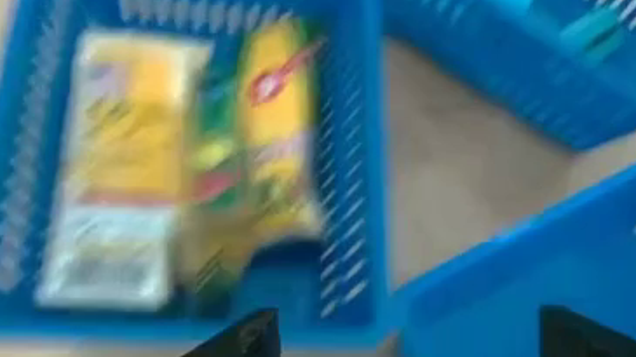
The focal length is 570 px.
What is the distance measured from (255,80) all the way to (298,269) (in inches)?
2.88

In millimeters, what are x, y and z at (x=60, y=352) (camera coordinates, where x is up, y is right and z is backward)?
(-60, -89, -195)

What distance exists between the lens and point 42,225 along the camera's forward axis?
184 millimetres

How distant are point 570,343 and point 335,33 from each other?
167mm

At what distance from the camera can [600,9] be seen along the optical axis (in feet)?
0.93

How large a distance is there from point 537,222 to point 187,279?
0.12 m

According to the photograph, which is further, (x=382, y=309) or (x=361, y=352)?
(x=361, y=352)

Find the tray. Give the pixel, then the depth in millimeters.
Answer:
(20, 169), 174 millimeters

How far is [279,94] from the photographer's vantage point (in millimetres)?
214

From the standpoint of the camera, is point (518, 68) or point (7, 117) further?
point (518, 68)

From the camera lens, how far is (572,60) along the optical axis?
0.22m

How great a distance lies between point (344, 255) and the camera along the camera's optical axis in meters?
0.19

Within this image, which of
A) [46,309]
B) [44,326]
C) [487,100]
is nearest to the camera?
[44,326]

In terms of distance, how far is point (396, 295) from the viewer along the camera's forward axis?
162 millimetres

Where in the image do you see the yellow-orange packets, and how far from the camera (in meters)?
(175,152), 0.197 meters

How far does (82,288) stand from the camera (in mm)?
176

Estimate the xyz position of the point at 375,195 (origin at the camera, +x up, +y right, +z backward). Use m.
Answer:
(-0.006, 0.018, -0.174)

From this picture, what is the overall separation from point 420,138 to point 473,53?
0.141 feet

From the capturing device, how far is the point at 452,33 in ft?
0.81
